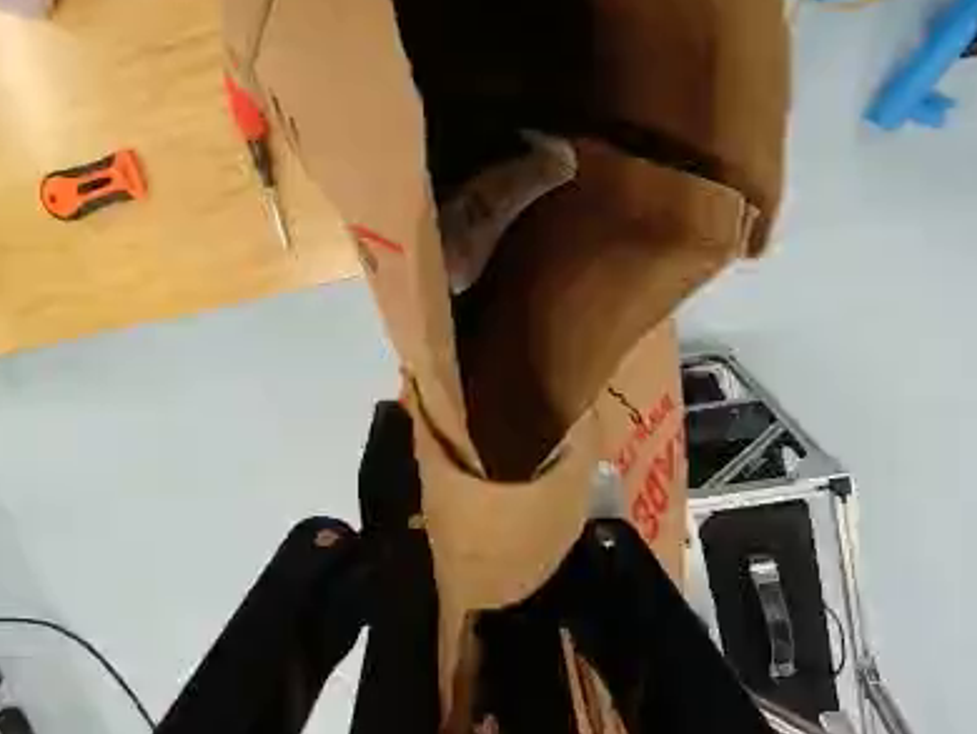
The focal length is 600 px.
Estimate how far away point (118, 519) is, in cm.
153.3
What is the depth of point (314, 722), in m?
1.568
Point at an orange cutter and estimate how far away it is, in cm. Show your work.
Pixel: (96, 184)
Opposite edges: (41, 201), (145, 170)
Apparent size = sqrt((145 - 41)^2 + (201 - 170)^2) = 109 px
Real size: about 11.1 cm
Distance = focal length * real size / apparent size = 600 * 11.1 / 109 = 61.1 cm
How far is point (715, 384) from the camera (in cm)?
113.4
